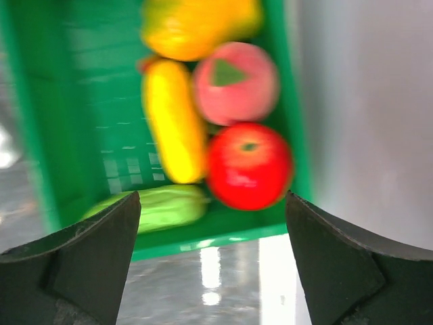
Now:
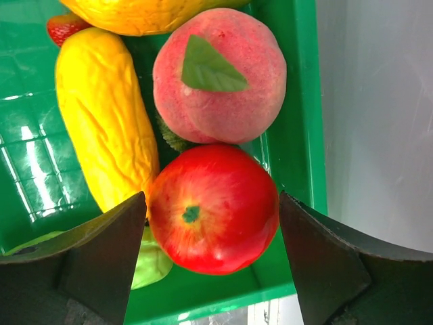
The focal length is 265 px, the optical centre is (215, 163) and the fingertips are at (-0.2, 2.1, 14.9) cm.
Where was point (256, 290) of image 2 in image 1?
[260, 227]
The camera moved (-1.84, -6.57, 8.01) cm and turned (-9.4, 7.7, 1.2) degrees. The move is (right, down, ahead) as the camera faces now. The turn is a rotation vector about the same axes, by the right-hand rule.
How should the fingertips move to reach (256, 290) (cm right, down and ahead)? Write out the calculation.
In image 1: (260, 227)
Lens distortion: small
Corrected for the turn = (260, 227) rotated by (9.4, -7.7, -1.2) degrees = (224, 181)
Disparity in y = 181 − 290 = -109 px
Pixels from centre = 181 − 163 = 18 px
Depth = (focal length × move down − pixels from centre × move ahead) ÷ disparity = (265 × (-6.57) − 18 × 8.01) ÷ (-109) = (-1741.05 − 144.18) ÷ (-109) = -1885.23 ÷ (-109) = 17.3 cm
Right of the camera = (x − centre x) × depth ÷ focal length = (256 − 215) × 17.3 ÷ 265 = 2.7 cm
Down from the camera = (y − centre y) × depth ÷ focal length = (290 − 163) × 17.3 ÷ 265 = 8.3 cm
From the fingertips = (right, down, depth) − fingertips = (2.7, 8.3, 17.3) − (-0.2, 2.1, 14.9) = (2.9, 6.2, 2.4) cm
Is that point where the fingertips would close? no
